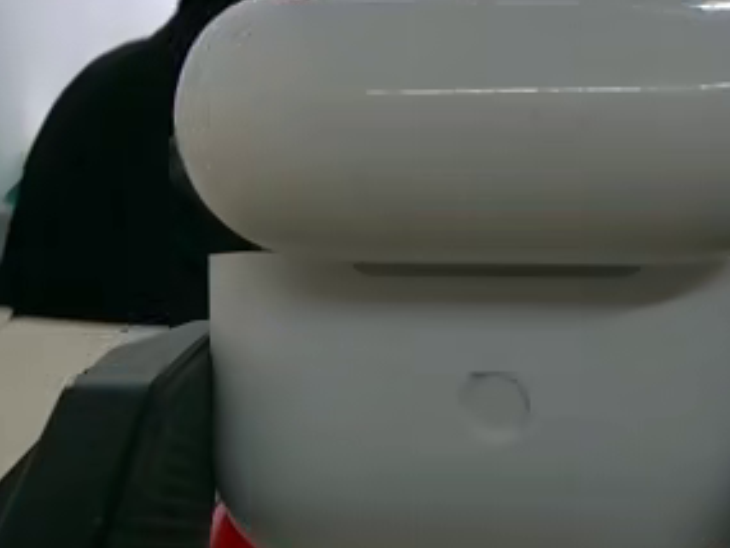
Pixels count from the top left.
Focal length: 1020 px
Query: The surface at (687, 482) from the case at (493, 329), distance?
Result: About 2.1cm.
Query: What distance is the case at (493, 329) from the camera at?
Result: About 8.6cm.
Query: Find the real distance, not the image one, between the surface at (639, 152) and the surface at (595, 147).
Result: About 0.3cm.
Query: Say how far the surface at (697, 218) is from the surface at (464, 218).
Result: About 1.8cm.
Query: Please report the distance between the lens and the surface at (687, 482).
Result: About 8.2cm.
